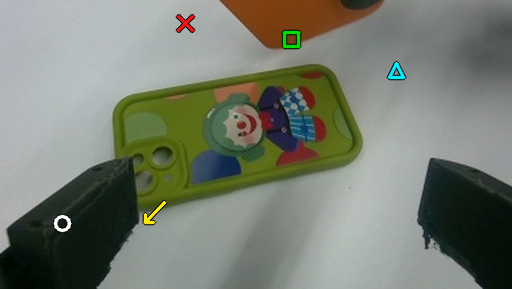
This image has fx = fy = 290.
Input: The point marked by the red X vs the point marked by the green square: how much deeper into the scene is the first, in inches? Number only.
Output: 2.3
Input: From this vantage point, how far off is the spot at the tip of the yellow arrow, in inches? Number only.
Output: 6.6
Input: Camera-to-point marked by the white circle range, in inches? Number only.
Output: 2.2
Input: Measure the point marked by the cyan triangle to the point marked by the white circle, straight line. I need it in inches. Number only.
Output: 9.4
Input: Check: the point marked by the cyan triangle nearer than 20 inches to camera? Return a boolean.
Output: True
